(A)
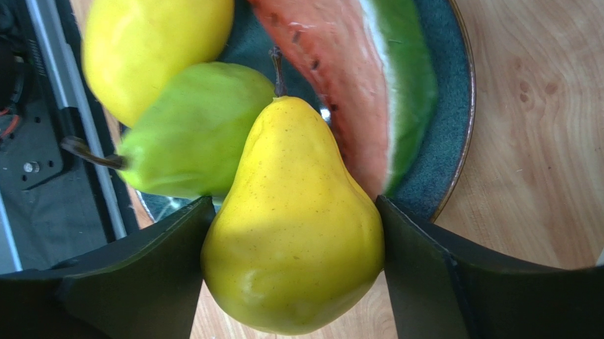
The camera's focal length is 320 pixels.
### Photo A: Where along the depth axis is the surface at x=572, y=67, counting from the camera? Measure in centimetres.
14.9

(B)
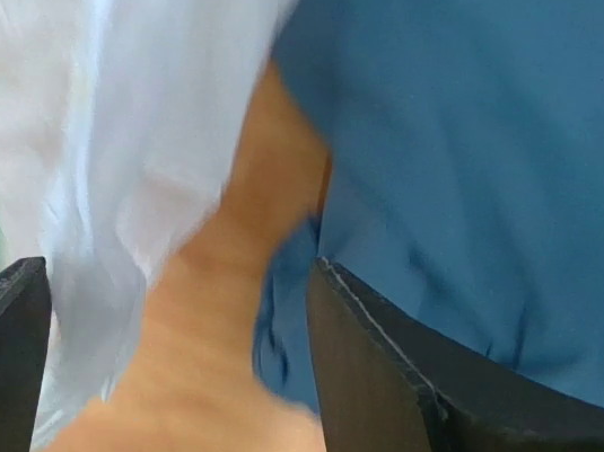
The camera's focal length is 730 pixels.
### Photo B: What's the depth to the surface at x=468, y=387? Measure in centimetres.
8.5

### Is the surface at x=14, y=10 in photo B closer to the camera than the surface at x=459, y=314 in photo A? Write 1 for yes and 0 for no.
0

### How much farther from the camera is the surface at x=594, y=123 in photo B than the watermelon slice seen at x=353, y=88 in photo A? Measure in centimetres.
18.4

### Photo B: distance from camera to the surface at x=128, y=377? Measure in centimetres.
34.4

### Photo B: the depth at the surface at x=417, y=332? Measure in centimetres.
10.7

